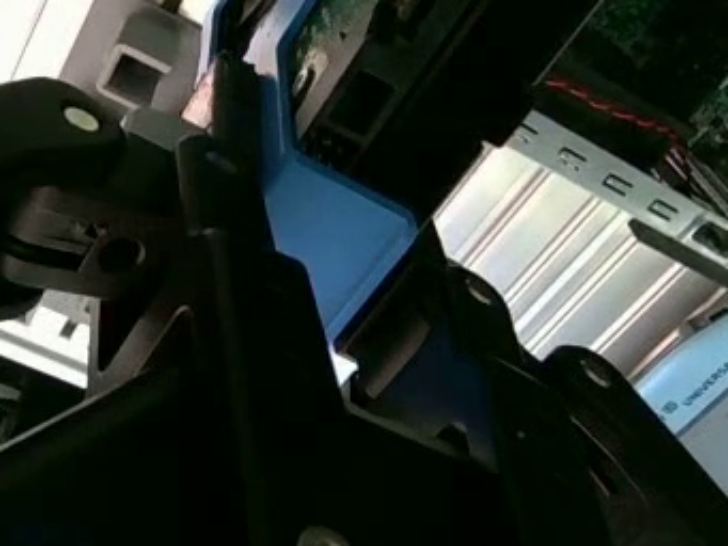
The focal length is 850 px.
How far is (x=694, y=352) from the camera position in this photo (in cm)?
56.0

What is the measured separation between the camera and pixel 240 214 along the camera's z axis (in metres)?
0.106

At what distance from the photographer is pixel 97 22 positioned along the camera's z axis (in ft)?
1.395

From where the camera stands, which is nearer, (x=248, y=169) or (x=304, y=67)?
(x=248, y=169)

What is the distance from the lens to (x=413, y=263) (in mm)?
136

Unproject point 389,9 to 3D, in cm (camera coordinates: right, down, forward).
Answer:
(0.4, -4.0, 12.6)

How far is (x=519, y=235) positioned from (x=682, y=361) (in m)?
0.129

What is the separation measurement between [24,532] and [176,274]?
0.130ft

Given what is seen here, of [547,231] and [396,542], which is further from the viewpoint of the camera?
[547,231]

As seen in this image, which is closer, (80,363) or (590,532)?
(590,532)

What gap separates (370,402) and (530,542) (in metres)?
0.049

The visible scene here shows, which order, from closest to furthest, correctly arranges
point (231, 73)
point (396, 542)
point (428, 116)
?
1. point (396, 542)
2. point (428, 116)
3. point (231, 73)

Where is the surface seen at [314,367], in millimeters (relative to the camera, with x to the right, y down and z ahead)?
(-5, 9, 86)

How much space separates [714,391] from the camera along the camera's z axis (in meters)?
0.580

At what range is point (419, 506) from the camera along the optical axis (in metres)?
0.084

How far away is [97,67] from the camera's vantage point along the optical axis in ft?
1.436

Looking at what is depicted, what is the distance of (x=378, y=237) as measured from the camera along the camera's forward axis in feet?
0.437

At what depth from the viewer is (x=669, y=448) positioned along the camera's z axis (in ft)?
0.390

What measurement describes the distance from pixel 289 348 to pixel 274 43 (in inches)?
3.55

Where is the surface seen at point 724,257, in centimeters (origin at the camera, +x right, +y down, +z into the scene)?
(13.7, -0.7, 34.6)

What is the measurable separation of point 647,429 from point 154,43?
35.4cm

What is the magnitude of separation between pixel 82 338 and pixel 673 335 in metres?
0.398

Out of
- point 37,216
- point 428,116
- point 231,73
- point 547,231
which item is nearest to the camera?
point 37,216
